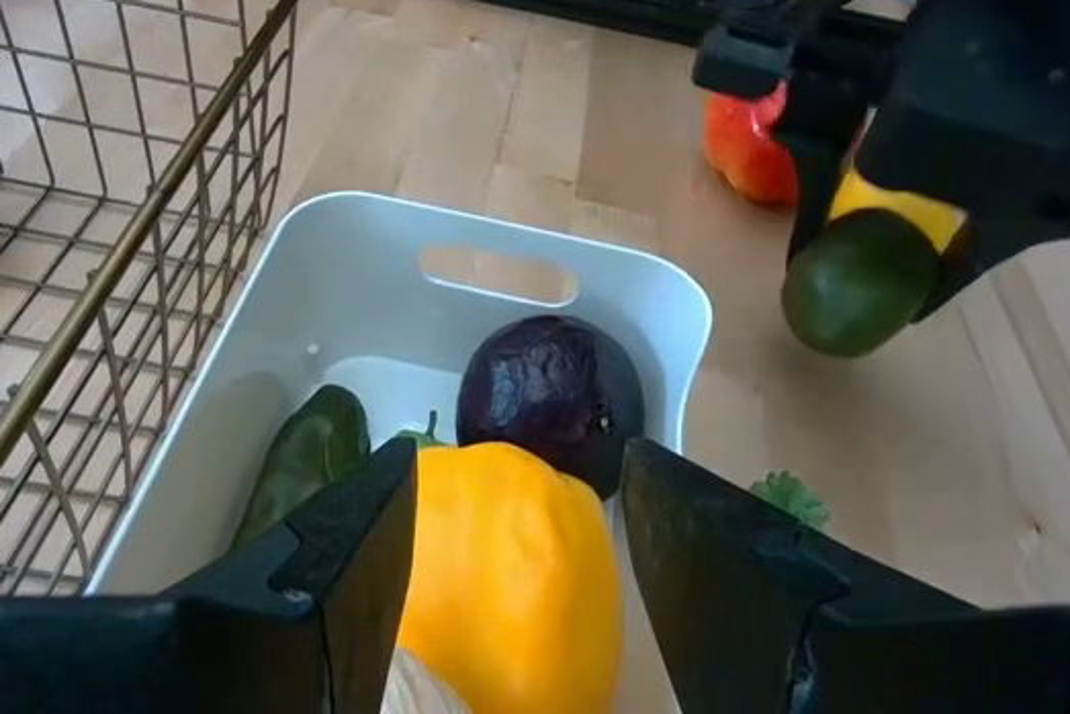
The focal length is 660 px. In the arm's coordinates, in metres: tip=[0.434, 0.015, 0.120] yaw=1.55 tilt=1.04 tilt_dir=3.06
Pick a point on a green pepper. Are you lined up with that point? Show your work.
Green pepper: pixel (305, 459)
Spot straight below the gripper: (483, 583)
Offset right in the picture ~ -0.051 m
Offset up in the picture ~ 0.053 m
Picture right, in the arm's axes = (cos(yaw), sin(yaw)) = (cos(1.55), sin(1.55)) = (0.021, 1.000)
Picture up, in the arm's axes = (-sin(yaw), cos(yaw)) = (-1.000, 0.021)
Move = offset right * picture right + offset up * picture up = -0.051 * (0.021, 1.000) + 0.053 * (-1.000, 0.021) = (-0.054, -0.050) m
Target = tip + move = (0.434, 0.015) + (-0.054, -0.050) = (0.380, -0.035) m
Length of the move = sqrt((-0.054)**2 + (-0.050)**2) = 0.074 m
Lined up (within 0.02 m)? 0.074 >= 0.02, so no
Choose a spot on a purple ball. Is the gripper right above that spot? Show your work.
Purple ball: pixel (551, 387)
Spot straight below the gripper: (483, 583)
Offset right in the picture ~ 0.024 m
Offset up in the picture ~ 0.068 m
Picture right, in the arm's axes = (cos(yaw), sin(yaw)) = (cos(1.55), sin(1.55)) = (0.021, 1.000)
Picture up, in the arm's axes = (-sin(yaw), cos(yaw)) = (-1.000, 0.021)
Move = offset right * picture right + offset up * picture up = 0.024 * (0.021, 1.000) + 0.068 * (-1.000, 0.021) = (-0.067, 0.025) m
Target = tip + move = (0.434, 0.015) + (-0.067, 0.025) = (0.367, 0.040) m
Length of the move = sqrt((-0.067)**2 + 0.025**2) = 0.072 m
Lined up (within 0.02 m)? 0.072 >= 0.02, so no
